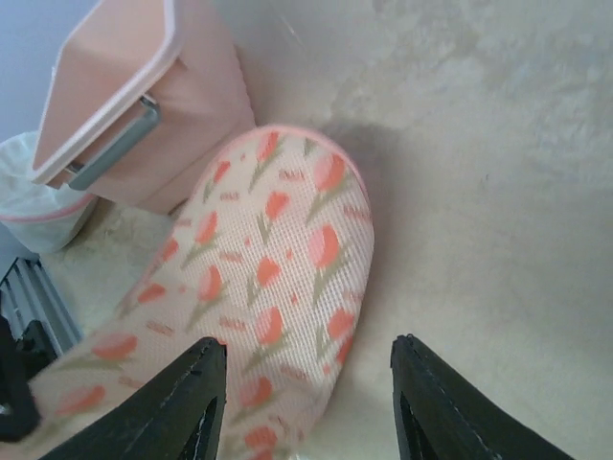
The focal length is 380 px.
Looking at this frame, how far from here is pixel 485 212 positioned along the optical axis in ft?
0.828

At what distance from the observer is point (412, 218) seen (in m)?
0.281

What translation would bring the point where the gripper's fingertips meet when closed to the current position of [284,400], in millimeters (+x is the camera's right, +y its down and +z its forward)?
(-14, 68, 125)

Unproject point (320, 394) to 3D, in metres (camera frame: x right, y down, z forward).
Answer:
(0.008, 0.101, 0.227)

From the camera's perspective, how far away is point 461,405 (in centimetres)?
6.0

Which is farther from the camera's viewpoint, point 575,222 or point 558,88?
point 558,88

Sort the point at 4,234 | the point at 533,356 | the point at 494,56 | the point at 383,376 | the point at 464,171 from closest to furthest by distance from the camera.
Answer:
1. the point at 533,356
2. the point at 383,376
3. the point at 464,171
4. the point at 494,56
5. the point at 4,234

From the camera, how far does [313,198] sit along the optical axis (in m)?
0.230

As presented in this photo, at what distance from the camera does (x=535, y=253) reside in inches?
8.87

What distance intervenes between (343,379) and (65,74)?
19.68 inches

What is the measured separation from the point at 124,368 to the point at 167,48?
23.7 centimetres

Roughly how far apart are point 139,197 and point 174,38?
18.5 cm

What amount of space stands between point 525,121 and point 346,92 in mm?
173

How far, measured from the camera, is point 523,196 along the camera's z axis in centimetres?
24.2

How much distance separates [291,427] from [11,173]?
54.3cm

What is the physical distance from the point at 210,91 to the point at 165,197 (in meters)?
0.146

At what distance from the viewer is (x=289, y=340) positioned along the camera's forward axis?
0.750 ft

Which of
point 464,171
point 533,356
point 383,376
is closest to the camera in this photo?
point 533,356

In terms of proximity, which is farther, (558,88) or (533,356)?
(558,88)

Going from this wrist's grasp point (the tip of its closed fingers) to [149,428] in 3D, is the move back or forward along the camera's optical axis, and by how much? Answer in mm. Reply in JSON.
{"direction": "back", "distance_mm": 38}

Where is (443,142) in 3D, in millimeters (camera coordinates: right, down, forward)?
(107, -67, 291)

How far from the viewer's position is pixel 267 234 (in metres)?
0.243

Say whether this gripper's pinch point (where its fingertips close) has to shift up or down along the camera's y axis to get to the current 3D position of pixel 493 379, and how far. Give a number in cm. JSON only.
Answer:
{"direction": "down", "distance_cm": 5.3}

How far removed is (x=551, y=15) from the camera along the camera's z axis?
0.929 ft

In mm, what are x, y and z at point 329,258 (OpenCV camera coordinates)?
(14, 18, 222)

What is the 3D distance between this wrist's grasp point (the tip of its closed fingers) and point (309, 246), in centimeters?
13.4
